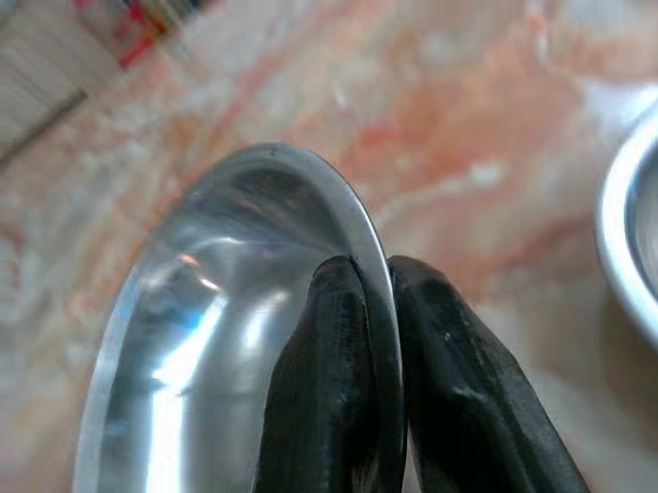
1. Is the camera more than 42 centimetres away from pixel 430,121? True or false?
false
